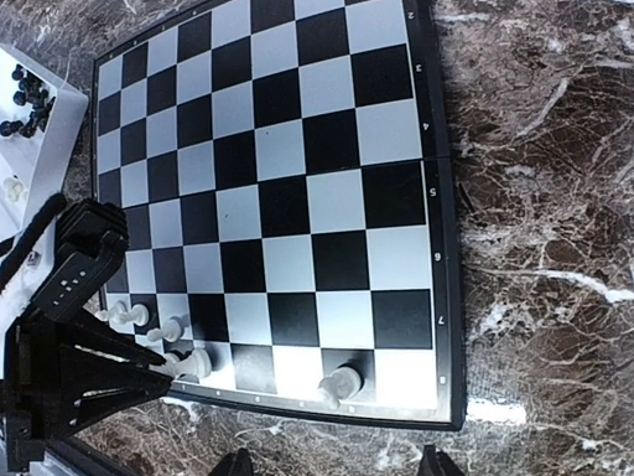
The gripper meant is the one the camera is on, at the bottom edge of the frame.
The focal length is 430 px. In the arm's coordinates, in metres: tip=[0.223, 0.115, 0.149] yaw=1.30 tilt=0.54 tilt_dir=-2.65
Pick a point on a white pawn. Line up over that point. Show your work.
White pawn: at (170, 331)
Spot straight below the gripper: (431, 345)
Gap right in the image ≈ -0.170 m
Gap up in the image ≈ -0.008 m (measured in the arm's xy plane; from this camera angle, the point appears above the landing spot)
Image right, in the arm's axes = (cos(yaw), sin(yaw)) = (cos(1.30), sin(1.30)) = (0.267, 0.964)
Image up, in the arm's axes = (-sin(yaw), cos(yaw)) = (-0.964, 0.267)
Move = gap right · image right + gap up · image up = -0.170 · (0.267, 0.964) + (-0.008) · (-0.964, 0.267) = (-0.038, -0.166) m
New position = tip + move = (0.223, 0.115) + (-0.038, -0.166) = (0.185, -0.051) m
Length of the move = √((-0.038)² + (-0.166)²) = 0.170 m
Lined up before the move (within 0.02 m)? 0.170 ≥ 0.02, so no
